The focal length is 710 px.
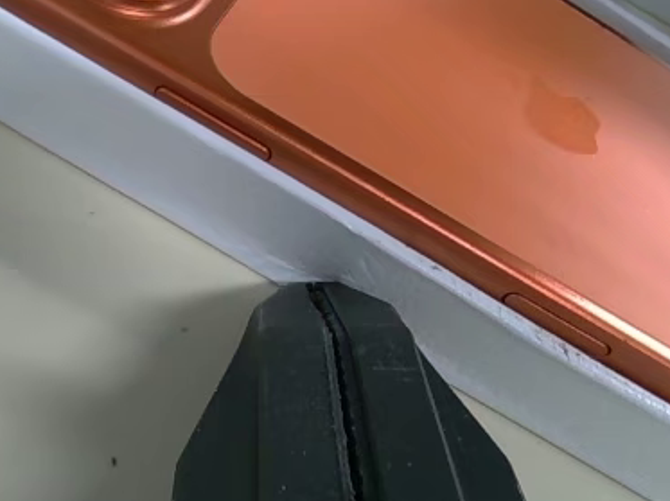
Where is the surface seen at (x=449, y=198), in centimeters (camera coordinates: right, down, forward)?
(1.5, -0.7, 9.6)

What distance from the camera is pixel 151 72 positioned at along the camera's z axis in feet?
0.28

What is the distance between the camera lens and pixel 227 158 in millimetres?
86

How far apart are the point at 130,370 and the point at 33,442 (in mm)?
14

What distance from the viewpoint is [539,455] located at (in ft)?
0.35

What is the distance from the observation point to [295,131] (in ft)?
0.29

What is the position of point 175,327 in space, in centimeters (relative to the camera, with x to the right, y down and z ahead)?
(-2.1, 1.0, 9.3)

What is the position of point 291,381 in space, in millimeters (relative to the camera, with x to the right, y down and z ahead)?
(-4, 12, 67)

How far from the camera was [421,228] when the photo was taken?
0.09 metres

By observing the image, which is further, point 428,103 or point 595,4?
point 595,4

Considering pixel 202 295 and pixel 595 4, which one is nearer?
pixel 202 295

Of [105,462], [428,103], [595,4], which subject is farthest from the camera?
[595,4]

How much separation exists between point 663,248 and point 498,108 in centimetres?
3.2

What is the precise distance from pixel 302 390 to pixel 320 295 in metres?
0.03

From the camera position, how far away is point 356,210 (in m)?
0.09

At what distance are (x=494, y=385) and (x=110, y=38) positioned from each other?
70mm

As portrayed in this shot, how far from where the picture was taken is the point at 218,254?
0.329ft

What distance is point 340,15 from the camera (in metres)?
0.11

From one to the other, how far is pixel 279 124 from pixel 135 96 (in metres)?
0.02

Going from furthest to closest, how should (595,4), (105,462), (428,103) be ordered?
(595,4) → (428,103) → (105,462)

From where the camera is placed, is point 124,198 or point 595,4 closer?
point 124,198

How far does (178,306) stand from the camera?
94 millimetres
